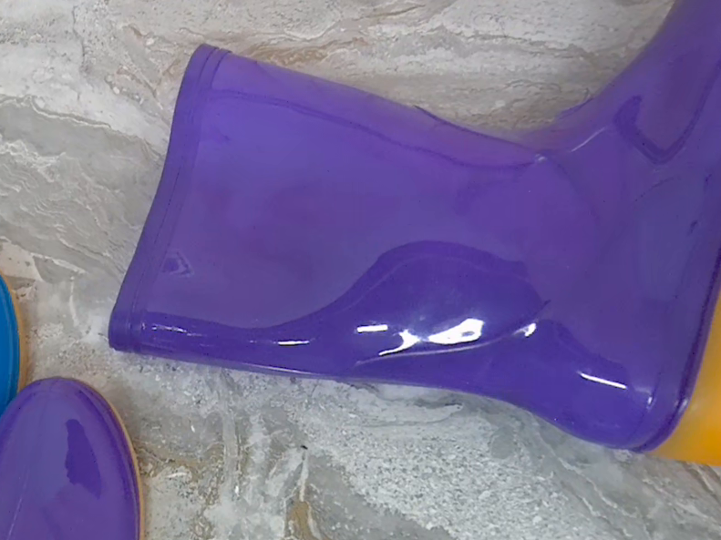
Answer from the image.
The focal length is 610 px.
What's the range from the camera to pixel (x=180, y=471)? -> 0.304 m
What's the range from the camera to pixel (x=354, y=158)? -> 0.324 m
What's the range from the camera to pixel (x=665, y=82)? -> 0.345 m
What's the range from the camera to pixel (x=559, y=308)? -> 0.304 m
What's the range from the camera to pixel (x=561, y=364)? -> 0.300 m
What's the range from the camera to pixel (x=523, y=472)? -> 0.330 m
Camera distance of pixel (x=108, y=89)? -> 0.390 m
